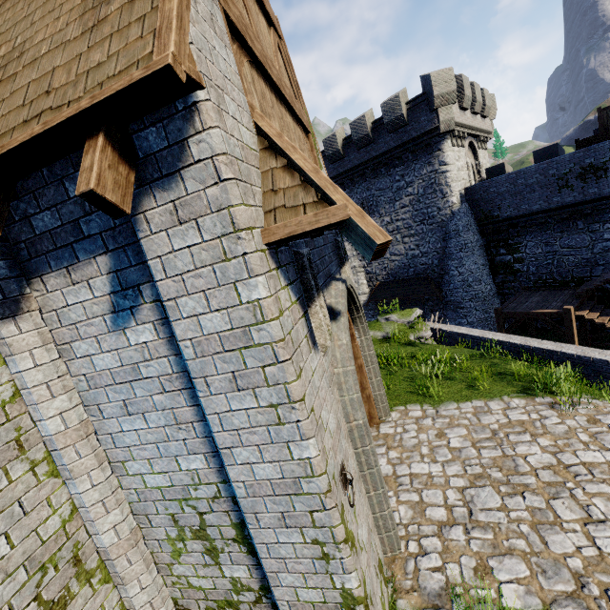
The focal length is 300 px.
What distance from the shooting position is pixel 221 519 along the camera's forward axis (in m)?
3.43

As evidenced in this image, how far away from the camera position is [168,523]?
143 inches

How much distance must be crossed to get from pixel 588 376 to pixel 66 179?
11.5 meters

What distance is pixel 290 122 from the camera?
543 centimetres

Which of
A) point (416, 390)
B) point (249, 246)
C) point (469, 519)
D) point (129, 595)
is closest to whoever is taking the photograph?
point (249, 246)

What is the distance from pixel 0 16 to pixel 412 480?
885cm

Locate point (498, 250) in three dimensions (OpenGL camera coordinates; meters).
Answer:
(12.94, 3.66, -20.34)

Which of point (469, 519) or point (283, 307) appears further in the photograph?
point (469, 519)

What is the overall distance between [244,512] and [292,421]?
1220 millimetres

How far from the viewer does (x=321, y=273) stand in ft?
15.8

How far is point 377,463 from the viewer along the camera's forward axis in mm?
4258

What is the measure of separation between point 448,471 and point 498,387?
318cm

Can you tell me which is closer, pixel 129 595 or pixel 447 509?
pixel 129 595

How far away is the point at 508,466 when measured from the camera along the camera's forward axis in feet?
17.7

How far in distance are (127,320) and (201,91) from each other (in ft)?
7.10

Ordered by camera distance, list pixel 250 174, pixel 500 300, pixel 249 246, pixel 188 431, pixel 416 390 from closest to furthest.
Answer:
pixel 249 246 → pixel 250 174 → pixel 188 431 → pixel 416 390 → pixel 500 300

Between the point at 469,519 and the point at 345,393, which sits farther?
the point at 469,519

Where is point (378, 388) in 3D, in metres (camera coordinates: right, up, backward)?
(1.83, -2.06, -7.54)

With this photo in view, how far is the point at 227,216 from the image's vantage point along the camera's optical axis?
2.34 meters

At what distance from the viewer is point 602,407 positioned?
20.3 feet

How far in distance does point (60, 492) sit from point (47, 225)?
2922mm

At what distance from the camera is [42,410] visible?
3227mm

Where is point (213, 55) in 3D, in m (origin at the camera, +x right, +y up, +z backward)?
(-0.74, 2.01, -2.46)
